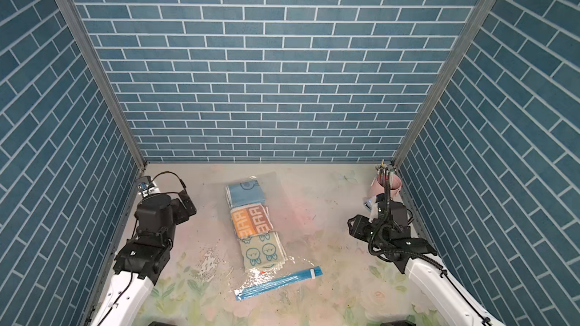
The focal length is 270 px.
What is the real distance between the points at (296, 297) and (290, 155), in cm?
63.5
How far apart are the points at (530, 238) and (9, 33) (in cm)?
132.0
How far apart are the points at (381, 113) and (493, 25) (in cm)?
39.2
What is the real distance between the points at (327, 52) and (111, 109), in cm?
81.9
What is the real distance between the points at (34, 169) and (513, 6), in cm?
130.2
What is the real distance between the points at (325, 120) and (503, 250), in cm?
69.8
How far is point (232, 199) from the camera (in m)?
1.08
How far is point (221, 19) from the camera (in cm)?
81.2
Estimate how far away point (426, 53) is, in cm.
89.2
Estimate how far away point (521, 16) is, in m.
0.68
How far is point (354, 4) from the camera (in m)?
0.78
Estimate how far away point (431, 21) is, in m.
0.83
